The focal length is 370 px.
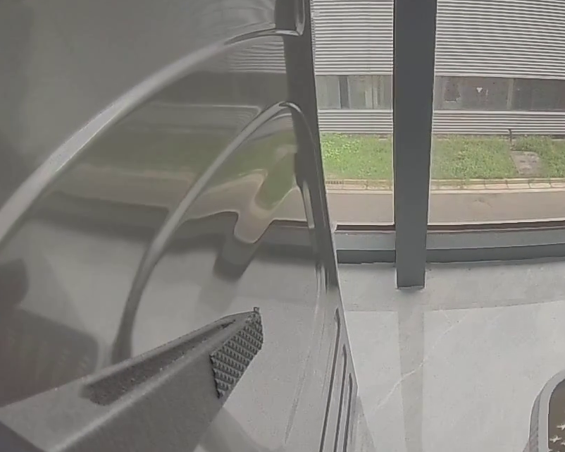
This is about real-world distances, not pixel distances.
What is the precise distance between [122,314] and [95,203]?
3.8 centimetres

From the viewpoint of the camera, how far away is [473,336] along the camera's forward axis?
2.256 feet

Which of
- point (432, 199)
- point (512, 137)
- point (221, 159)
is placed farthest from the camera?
point (432, 199)

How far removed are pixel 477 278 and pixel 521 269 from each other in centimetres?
11.8

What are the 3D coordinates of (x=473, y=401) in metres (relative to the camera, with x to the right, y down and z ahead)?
(0.307, 0.332, 0.587)

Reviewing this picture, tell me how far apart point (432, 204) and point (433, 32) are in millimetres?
479

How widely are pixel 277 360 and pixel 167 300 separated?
14.4cm

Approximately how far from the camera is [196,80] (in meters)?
0.157

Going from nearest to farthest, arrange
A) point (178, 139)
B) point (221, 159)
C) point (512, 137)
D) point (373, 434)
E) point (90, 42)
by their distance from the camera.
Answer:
1. point (90, 42)
2. point (178, 139)
3. point (221, 159)
4. point (373, 434)
5. point (512, 137)

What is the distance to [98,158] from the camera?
0.373ft

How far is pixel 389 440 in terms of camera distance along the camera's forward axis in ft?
1.919

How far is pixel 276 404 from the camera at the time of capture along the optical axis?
27.0cm

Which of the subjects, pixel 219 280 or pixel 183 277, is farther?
pixel 219 280

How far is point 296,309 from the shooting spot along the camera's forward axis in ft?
1.040

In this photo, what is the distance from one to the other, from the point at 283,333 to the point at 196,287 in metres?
0.130

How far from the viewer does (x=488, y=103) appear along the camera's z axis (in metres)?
0.659

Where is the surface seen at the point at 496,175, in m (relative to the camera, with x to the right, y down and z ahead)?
(0.496, -0.102, 0.761)

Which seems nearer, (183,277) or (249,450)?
(183,277)

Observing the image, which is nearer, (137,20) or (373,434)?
(137,20)

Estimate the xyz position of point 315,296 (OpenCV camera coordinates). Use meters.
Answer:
(0.030, 0.070, 0.375)

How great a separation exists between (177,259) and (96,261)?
4.4cm

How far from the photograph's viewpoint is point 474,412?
0.572m

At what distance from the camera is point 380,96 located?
0.688 metres
